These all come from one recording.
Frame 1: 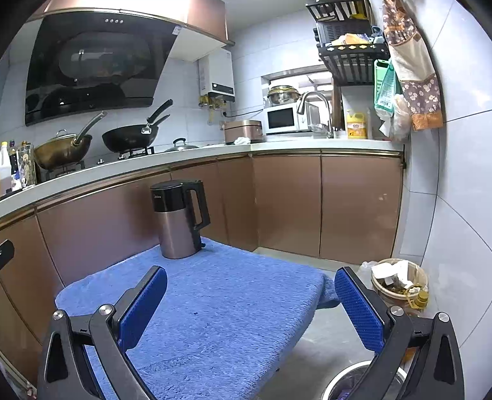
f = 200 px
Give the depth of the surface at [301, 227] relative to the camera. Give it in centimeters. 115.3 cm
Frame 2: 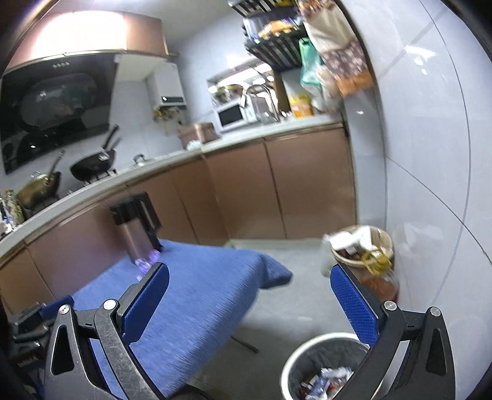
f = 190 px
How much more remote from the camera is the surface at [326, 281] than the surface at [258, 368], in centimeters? 35.4 cm
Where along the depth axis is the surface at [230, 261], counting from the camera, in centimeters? 49.7 cm
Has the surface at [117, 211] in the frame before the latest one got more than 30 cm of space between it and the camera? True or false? true
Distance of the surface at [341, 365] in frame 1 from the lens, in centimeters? 48.9 cm
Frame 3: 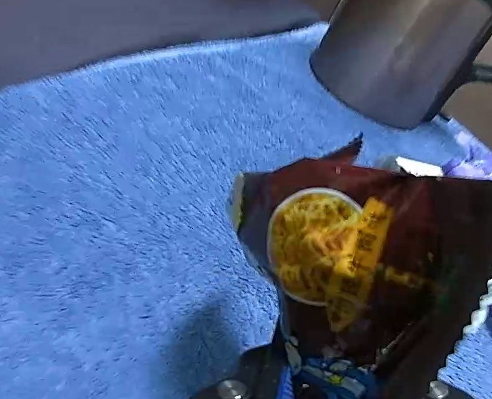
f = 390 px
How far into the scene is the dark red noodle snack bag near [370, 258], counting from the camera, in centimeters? 6.4 cm
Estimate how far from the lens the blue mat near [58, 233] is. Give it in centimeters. 18.2 cm
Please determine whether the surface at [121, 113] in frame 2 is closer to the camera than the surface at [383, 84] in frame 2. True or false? false
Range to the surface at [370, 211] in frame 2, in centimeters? 74.7 cm
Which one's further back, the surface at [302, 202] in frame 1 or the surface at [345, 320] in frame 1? the surface at [302, 202] in frame 1
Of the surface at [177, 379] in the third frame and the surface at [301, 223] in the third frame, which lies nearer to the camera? the surface at [301, 223] in the third frame
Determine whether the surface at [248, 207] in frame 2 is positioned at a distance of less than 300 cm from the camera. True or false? true
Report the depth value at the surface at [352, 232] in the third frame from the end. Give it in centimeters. 97.4 cm
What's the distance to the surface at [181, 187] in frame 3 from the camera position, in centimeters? 22.9 cm
